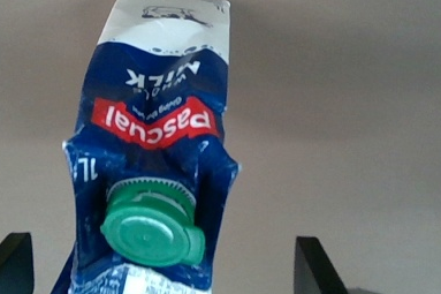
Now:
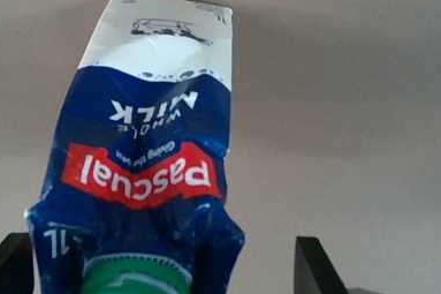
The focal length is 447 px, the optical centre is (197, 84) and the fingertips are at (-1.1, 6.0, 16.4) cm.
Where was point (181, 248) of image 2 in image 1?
[187, 175]
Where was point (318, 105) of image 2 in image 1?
[311, 91]
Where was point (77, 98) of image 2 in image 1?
[99, 66]
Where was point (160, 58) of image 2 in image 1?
[167, 36]
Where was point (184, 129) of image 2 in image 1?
[189, 88]
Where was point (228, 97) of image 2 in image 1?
[226, 69]
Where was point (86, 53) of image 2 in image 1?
[104, 32]
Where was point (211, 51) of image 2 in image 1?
[211, 31]
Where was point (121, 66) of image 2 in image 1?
[134, 42]
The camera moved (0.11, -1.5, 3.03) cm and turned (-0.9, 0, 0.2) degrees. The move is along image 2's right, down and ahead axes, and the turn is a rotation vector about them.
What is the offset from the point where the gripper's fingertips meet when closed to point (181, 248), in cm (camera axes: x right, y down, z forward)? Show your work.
Same point in image 1: (187, 175)
Lens distortion: small
Corrected for the turn = (187, 175) rotated by (0.9, 0, -0.2) degrees = (187, 168)
Disparity in y = 168 - 248 = -80 px
Pixels from centre = 168 - 84 = 84 px
Depth = (focal length * move down - pixels from centre * move ahead) / disparity = (447 * (-1.5) - 84 * 3.03) / (-80) = (-670.5 - 254.52) / (-80) = -925.02 / (-80) = 11.6 cm
Right of the camera = (x - centre x) * depth / focal length = (181 - 197) * 11.6 / 447 = -0.4 cm
Down from the camera = (y - centre y) * depth / focal length = (248 - 84) * 11.6 / 447 = 4.3 cm
Offset = (right, down, depth) - fingertips = (-0.4, 4.3, 11.6) - (-1.1, 6.0, 16.4) = (0.7, -1.7, -4.8) cm
If I closed now, would that point be between the fingertips? no
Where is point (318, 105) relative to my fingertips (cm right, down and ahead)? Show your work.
Same point in image 1: (311, 91)
Lens distortion: small
Corrected for the turn = (311, 91) rotated by (0.9, 0, -0.2) degrees = (311, 84)
Disparity in y = 84 - 105 = -21 px
Pixels from centre = 84 - 84 = 0 px
Depth = (focal length * move down - pixels from centre * move ahead) / disparity = (447 * (-1.5) - 0 * 3.03) / (-21) = (-670.5 - 0) / (-21) = -670.5 / (-21) = 31.9 cm
Right of the camera = (x - centre x) * depth / focal length = (318 - 197) * 31.9 / 447 = 8.6 cm
Down from the camera = (y - centre y) * depth / focal length = (105 - 84) * 31.9 / 447 = 1.5 cm
Offset = (right, down, depth) - fingertips = (8.6, 1.5, 31.9) - (-1.1, 6.0, 16.4) = (9.7, -4.5, 15.5) cm
If I closed now, would that point be between the fingertips? no
